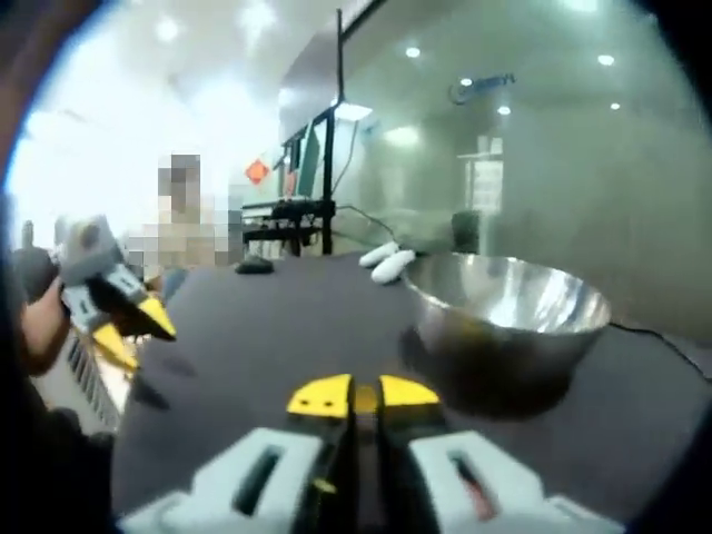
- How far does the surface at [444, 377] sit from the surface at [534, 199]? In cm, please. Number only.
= 48.3
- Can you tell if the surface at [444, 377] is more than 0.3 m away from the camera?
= Nope.
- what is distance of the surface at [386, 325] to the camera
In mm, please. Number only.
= 291
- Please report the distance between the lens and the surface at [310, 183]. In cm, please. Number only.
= 81.5
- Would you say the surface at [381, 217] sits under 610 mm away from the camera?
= Nope.
